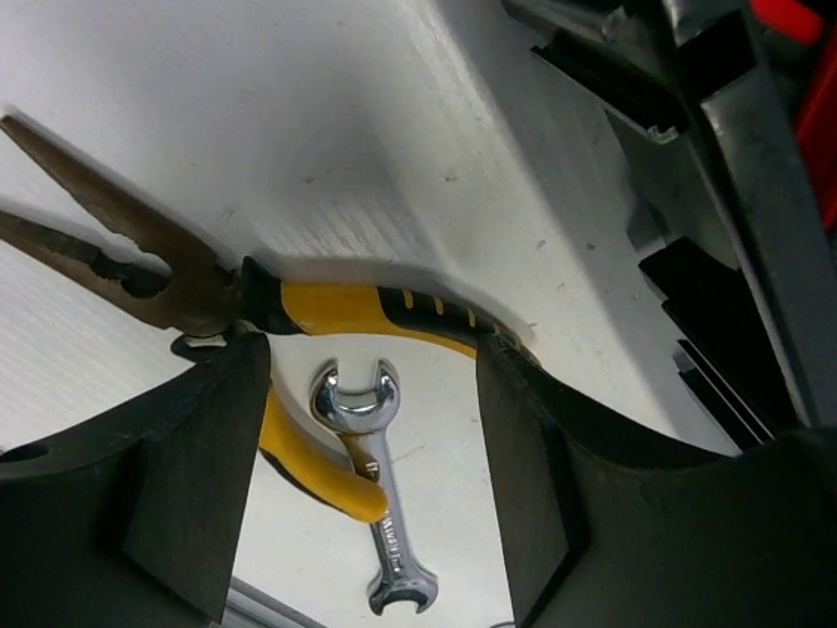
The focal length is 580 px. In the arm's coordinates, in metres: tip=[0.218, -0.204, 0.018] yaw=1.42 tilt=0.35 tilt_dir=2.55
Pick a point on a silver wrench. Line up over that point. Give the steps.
Silver wrench: pixel (396, 545)
Where the gripper would land: (367, 320)
Gap right in the image ≈ 0.009 m
Gap up in the image ≈ -0.127 m
Image right, in the arm's axes = (cos(yaw), sin(yaw)) = (cos(1.42), sin(1.42)) = (0.150, 0.989)
Image up, in the arm's axes = (-sin(yaw), cos(yaw)) = (-0.989, 0.150)
Move = gap right · image right + gap up · image up = 0.009 · (0.150, 0.989) + (-0.127) · (-0.989, 0.150) = (0.127, -0.010) m
New position = tip + move = (0.218, -0.204) + (0.127, -0.010) = (0.345, -0.214) m
Distance to move = √(0.127² + (-0.010)²) = 0.127 m
Lined up already (within 0.02 m)? 0.127 ≥ 0.02, so no
